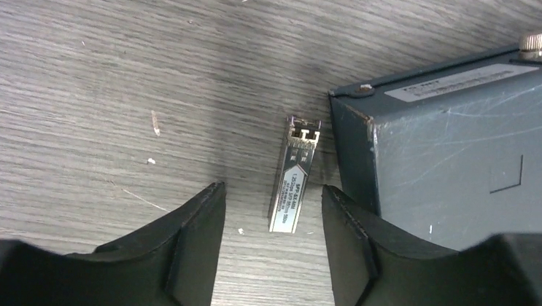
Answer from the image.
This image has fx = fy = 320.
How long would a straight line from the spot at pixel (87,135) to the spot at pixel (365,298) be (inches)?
4.9 in
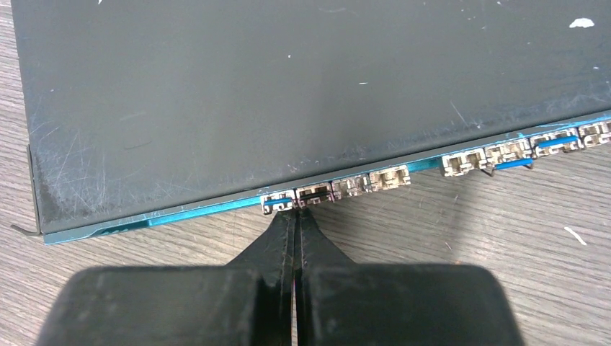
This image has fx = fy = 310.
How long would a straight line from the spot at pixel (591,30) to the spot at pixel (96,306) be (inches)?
6.0 in
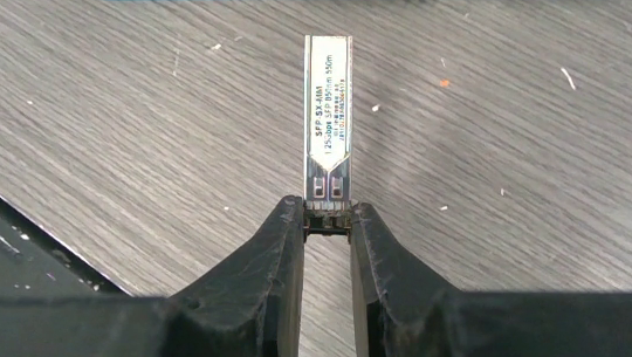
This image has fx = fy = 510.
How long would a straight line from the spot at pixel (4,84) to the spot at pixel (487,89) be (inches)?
9.0 in
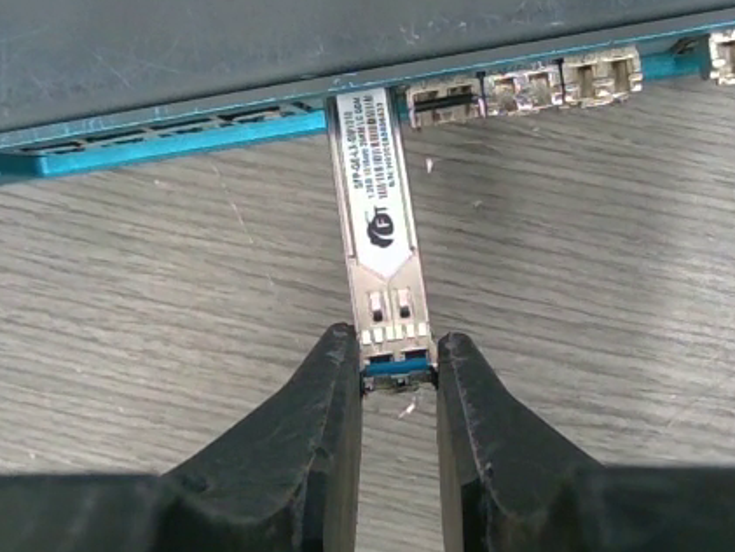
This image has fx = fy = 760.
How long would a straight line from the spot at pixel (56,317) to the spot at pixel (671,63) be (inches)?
6.0 in
